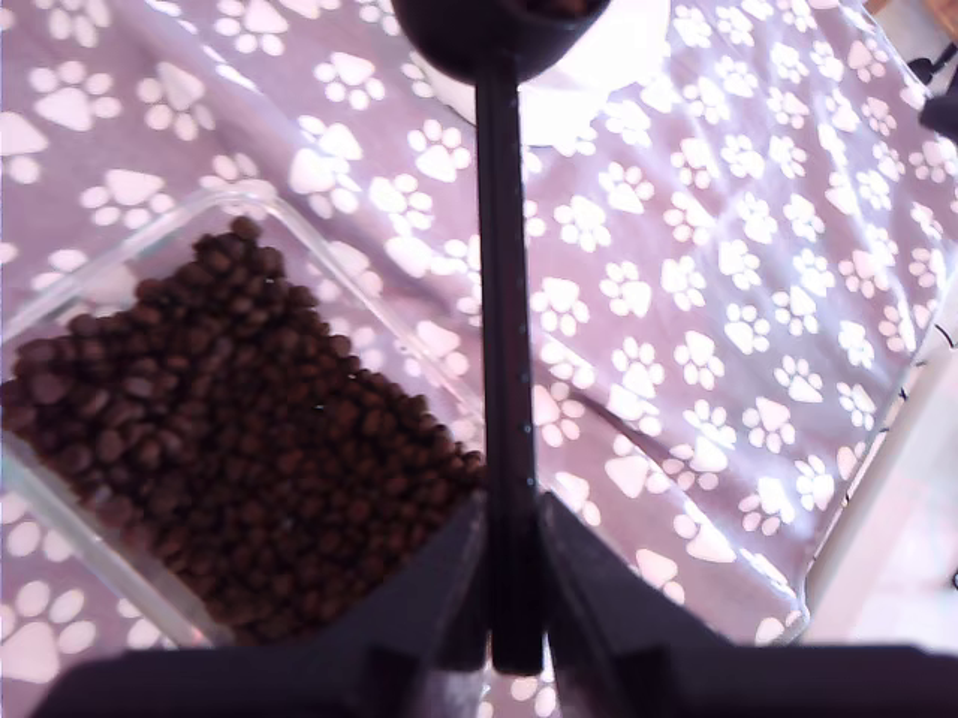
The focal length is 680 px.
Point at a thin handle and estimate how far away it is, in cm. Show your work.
Location: (511, 445)
Edge pixels: (500, 52), (518, 673)
Span in the image = √((518 − 500)² + (673 − 52)²) = 621 px
True span ≈ 11.7 cm
Depth = focal length × true span ÷ span in the image = 680 × 11.7 ÷ 621 = 12.8 cm
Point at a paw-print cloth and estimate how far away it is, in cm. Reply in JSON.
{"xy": [743, 235], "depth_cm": 41.7}
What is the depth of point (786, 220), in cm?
43.6
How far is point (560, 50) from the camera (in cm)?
14.1
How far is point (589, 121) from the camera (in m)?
0.39
